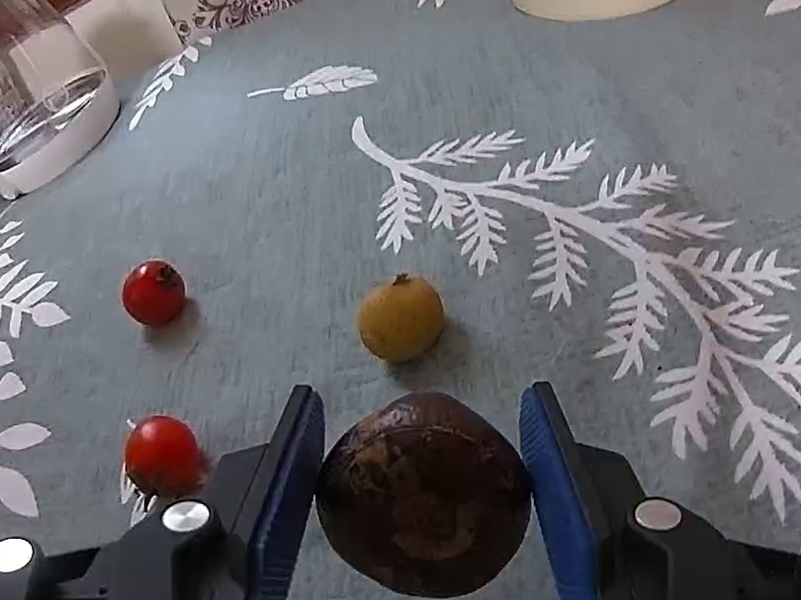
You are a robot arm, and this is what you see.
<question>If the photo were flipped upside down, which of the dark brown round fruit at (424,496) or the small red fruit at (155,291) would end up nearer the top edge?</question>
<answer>the dark brown round fruit</answer>
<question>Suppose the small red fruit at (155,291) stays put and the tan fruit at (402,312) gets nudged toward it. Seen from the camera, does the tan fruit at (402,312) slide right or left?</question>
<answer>left</answer>
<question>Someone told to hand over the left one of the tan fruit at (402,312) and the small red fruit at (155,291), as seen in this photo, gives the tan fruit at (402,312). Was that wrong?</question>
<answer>yes</answer>
